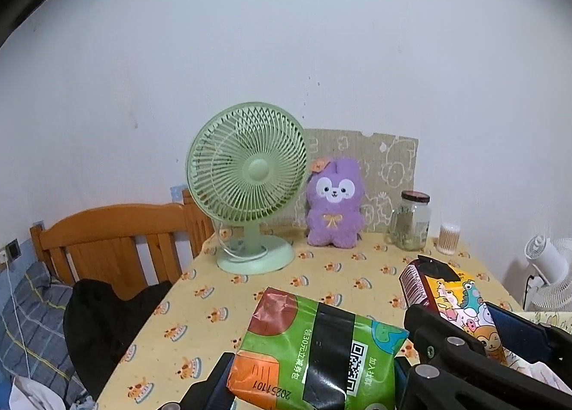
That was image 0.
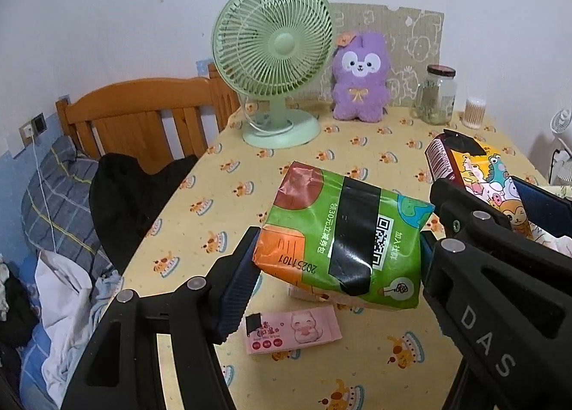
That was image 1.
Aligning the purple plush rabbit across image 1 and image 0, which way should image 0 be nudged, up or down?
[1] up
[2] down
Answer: 1
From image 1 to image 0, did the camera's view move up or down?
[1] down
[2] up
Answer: 2
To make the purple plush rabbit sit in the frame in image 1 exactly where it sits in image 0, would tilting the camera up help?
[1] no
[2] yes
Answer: 2
